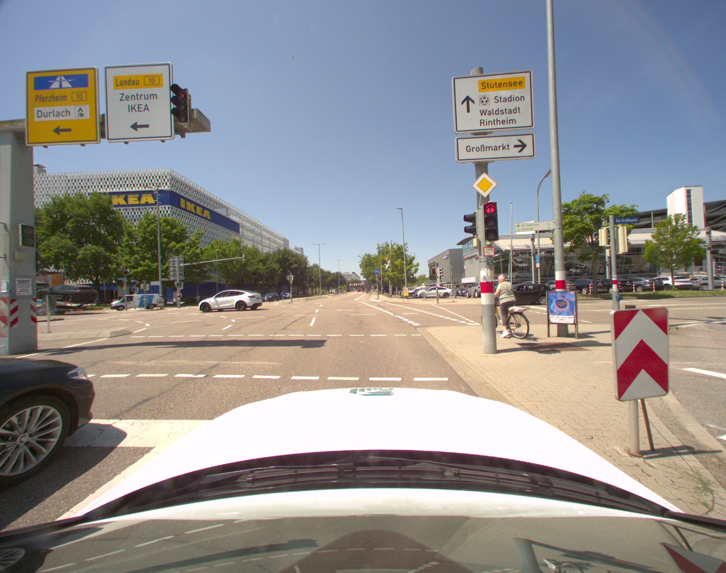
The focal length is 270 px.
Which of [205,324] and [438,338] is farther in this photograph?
[205,324]

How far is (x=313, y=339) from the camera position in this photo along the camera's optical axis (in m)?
7.83

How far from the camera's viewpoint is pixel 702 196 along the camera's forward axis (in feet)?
243

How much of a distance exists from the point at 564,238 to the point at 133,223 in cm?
6742

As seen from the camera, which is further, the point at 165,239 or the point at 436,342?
the point at 165,239

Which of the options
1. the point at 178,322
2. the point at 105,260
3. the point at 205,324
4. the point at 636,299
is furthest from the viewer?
the point at 105,260

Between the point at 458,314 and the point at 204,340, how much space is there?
428 inches

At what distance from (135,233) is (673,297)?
6401 cm

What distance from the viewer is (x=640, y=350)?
229 inches

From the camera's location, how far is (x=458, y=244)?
65681 mm

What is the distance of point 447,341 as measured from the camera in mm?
7257

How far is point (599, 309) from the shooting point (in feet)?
45.2

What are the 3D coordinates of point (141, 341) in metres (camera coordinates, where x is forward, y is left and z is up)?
(8.26, 6.88, -1.70)

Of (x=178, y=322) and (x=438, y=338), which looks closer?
(x=438, y=338)

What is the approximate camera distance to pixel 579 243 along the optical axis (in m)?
21.8

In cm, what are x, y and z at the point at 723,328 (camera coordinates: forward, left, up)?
(772, -1010, -123)

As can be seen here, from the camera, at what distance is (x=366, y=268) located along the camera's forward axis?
217ft

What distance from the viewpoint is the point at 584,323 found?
379 inches

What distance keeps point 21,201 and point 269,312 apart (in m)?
11.7

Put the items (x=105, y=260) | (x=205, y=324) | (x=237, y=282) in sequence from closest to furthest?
1. (x=205, y=324)
2. (x=105, y=260)
3. (x=237, y=282)

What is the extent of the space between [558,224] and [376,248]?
153 feet

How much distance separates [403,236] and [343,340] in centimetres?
2405

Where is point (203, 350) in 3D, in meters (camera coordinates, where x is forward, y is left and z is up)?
(6.71, 4.08, -1.59)
